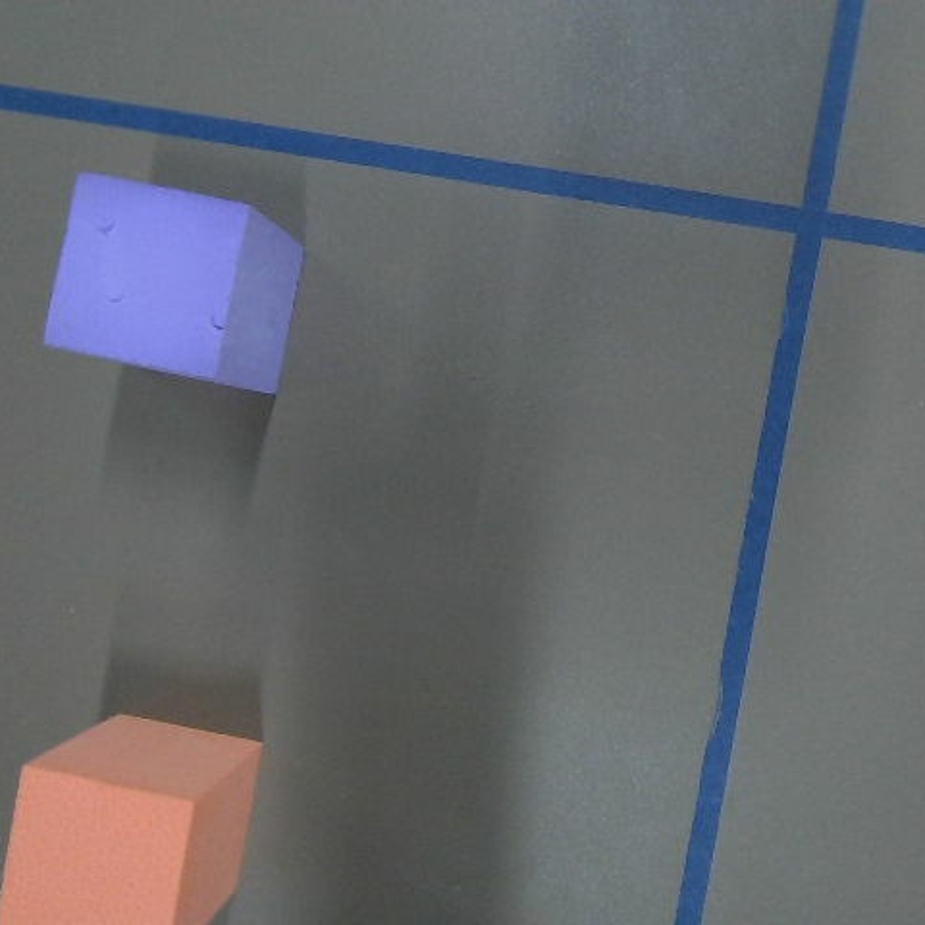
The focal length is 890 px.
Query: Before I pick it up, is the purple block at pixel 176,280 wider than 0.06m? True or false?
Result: true
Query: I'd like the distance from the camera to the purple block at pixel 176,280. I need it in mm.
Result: 297
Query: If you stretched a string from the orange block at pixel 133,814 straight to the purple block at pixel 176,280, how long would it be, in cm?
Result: 17.8
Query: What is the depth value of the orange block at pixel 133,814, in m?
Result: 0.294
